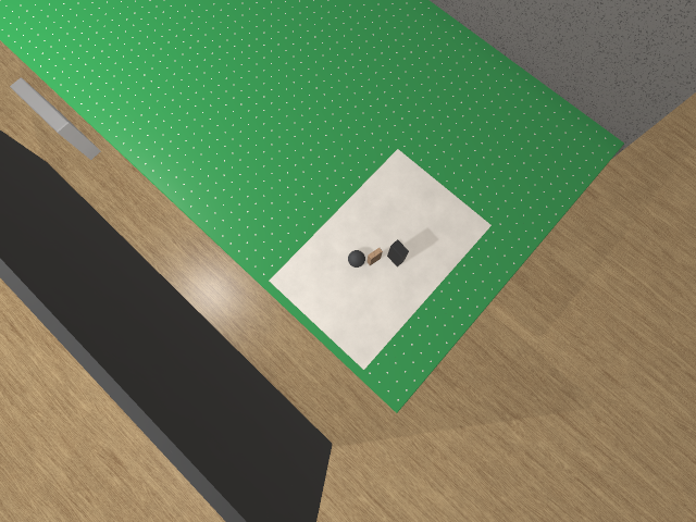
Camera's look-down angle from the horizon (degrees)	76
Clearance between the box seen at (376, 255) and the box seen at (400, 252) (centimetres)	1.6
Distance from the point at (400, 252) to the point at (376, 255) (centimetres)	5.5
